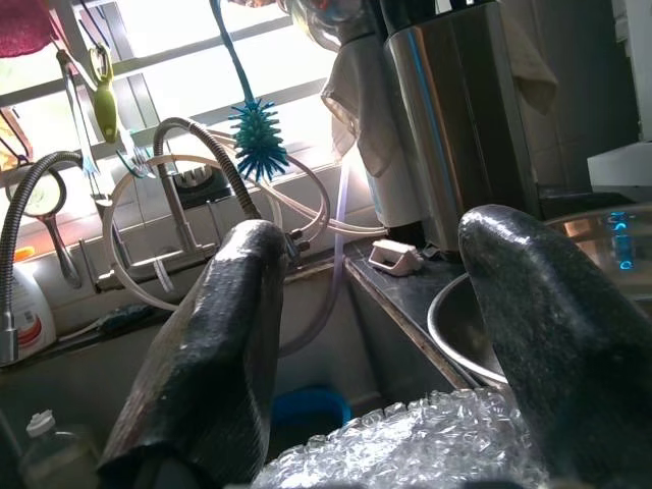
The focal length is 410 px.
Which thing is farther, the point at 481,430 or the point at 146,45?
the point at 146,45

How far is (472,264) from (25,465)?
2.088 ft

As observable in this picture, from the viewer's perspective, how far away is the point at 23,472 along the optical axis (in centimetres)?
49.9

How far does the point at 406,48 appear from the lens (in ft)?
1.235

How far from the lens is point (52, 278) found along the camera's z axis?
0.601m

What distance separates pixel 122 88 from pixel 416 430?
0.666 meters

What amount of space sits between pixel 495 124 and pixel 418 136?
0.237ft

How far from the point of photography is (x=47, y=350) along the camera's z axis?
22.23 inches

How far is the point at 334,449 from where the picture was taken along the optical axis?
0.149m

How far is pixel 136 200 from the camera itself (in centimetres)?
59.3

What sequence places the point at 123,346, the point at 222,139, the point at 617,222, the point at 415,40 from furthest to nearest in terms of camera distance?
1. the point at 123,346
2. the point at 222,139
3. the point at 415,40
4. the point at 617,222

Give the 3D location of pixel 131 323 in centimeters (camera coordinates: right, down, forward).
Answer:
(-27.0, 11.6, 56.0)

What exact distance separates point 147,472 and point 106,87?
59.5 cm

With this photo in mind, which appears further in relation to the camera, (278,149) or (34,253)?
(34,253)

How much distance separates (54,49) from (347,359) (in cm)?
61.1

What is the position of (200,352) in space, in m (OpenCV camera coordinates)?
(-0.017, 0.015, 0.055)

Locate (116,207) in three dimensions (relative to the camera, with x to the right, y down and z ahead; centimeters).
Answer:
(-30.3, -4.9, 58.2)

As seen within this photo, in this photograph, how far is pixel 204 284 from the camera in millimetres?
65

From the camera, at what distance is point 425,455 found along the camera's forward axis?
133 mm

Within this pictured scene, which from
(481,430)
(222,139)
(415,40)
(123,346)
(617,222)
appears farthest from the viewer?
(123,346)

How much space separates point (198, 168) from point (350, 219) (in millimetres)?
245

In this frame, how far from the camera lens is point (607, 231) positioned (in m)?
0.243

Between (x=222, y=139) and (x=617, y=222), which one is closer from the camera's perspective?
(x=617, y=222)
